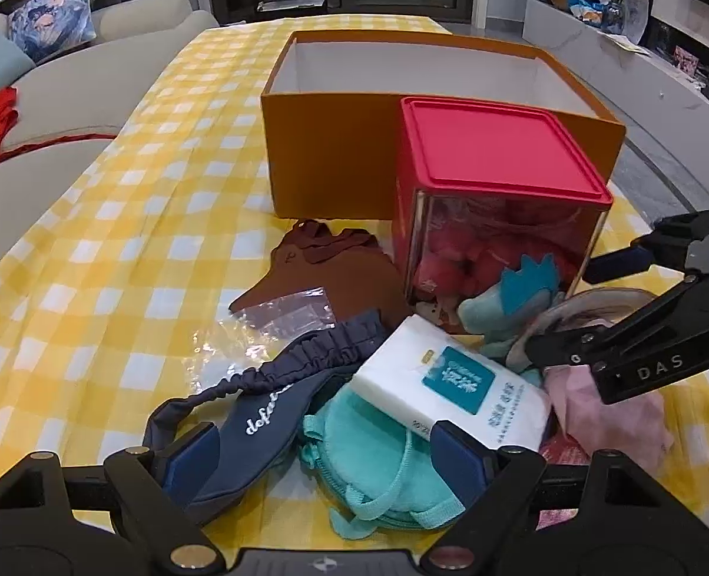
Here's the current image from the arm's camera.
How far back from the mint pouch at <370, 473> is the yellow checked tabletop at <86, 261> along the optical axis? 14.1 cm
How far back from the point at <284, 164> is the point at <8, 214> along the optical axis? 7.7 cm
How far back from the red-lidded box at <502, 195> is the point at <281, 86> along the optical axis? 15.1 cm
